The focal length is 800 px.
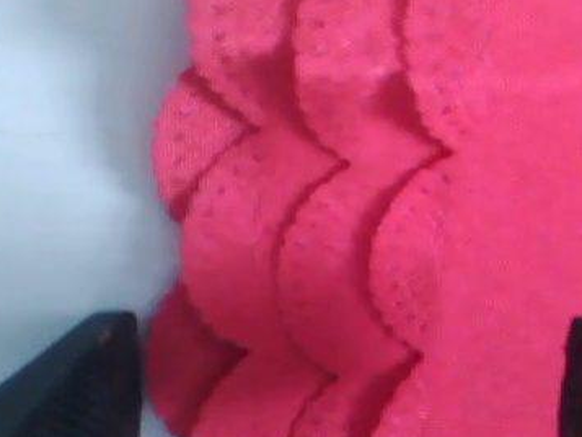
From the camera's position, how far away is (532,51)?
117 millimetres

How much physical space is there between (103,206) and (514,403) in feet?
0.254

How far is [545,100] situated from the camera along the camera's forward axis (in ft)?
0.395

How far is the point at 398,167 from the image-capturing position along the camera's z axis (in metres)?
0.117

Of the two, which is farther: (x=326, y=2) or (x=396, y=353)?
(x=396, y=353)

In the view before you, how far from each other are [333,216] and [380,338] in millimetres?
23

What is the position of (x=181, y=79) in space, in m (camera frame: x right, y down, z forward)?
(-0.015, -0.019, 0.109)

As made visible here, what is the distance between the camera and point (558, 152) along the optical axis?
124 mm

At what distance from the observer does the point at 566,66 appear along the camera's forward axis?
120mm

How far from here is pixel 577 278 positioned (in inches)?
5.27

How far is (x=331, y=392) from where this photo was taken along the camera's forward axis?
0.423 feet

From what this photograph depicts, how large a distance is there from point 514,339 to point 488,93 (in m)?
0.044

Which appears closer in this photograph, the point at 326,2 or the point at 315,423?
the point at 326,2

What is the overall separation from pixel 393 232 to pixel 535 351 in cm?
3.7

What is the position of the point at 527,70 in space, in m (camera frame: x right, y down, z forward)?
(0.036, -0.022, 0.118)

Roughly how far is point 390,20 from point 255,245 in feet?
0.124

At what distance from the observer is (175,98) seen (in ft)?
0.359

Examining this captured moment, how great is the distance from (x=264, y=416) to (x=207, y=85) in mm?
52

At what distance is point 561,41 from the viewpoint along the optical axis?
0.118 metres

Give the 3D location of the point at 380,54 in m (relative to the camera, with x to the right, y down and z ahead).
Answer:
(0.012, -0.022, 0.106)
